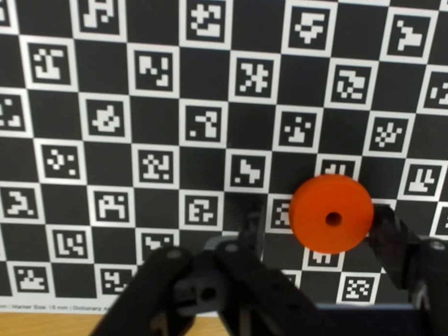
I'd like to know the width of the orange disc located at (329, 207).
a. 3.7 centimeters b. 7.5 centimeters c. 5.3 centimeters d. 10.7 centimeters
a
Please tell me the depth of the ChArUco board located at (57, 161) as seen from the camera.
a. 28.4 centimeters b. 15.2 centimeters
b
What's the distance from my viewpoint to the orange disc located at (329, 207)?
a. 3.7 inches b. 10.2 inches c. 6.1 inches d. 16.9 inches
c
